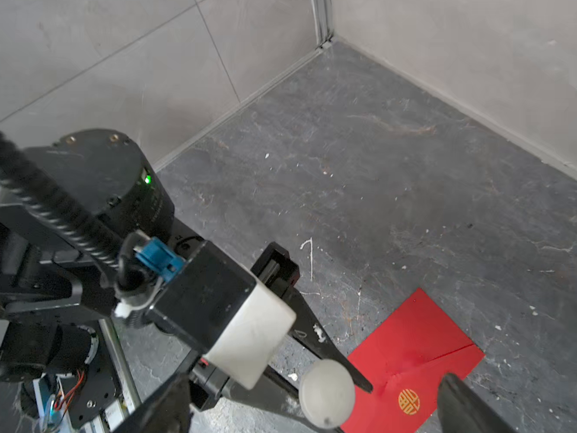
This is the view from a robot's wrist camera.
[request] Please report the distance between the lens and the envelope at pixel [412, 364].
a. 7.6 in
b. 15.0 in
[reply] b
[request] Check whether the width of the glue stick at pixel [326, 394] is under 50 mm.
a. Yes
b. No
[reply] a
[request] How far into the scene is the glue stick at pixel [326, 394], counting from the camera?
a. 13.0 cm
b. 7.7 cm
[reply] a
